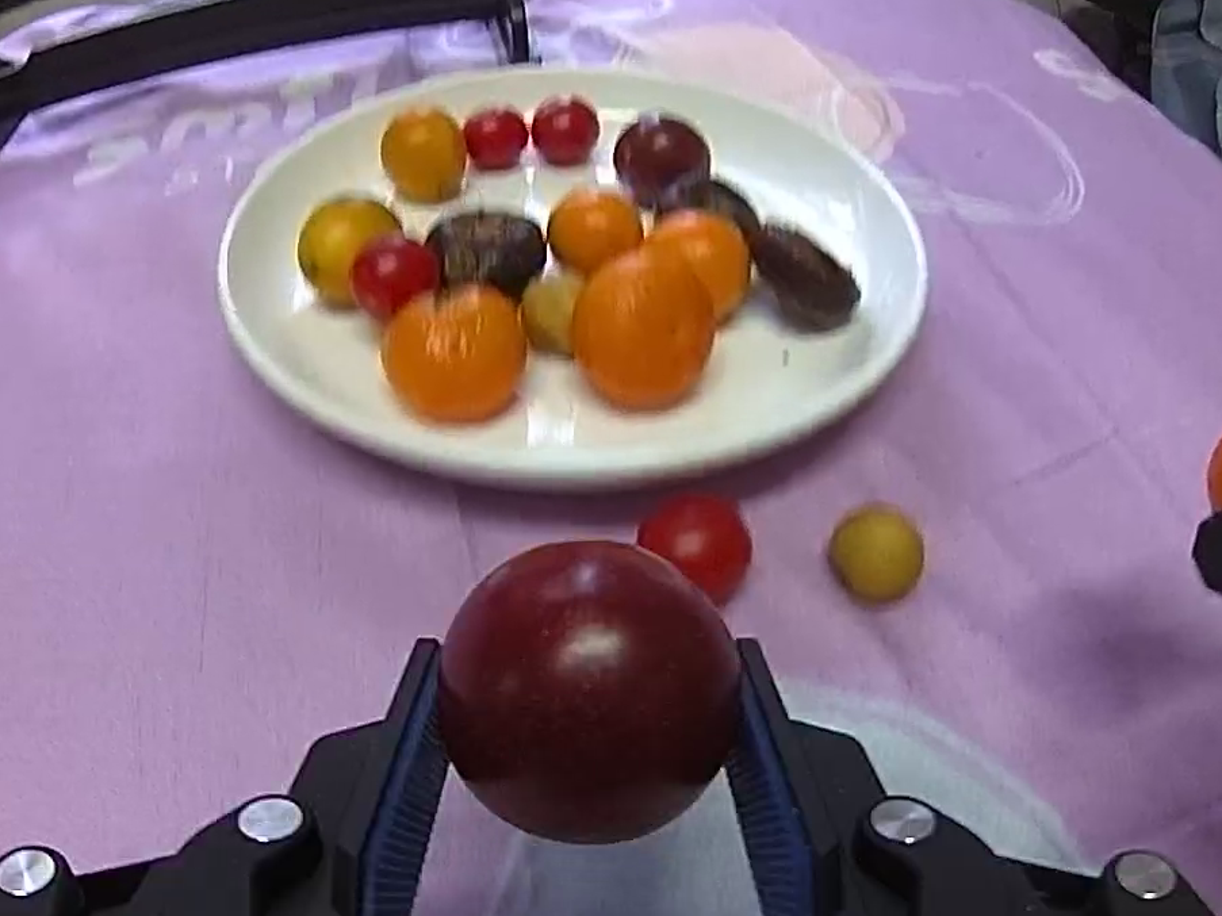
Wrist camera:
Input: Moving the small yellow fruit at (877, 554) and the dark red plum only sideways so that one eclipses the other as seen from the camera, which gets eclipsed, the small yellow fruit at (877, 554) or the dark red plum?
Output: The small yellow fruit
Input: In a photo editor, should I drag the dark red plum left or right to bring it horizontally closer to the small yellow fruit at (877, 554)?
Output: Right
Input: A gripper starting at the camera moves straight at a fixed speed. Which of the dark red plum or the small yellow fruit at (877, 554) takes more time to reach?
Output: The small yellow fruit
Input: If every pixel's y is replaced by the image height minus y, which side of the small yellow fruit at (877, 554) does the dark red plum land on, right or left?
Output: Left
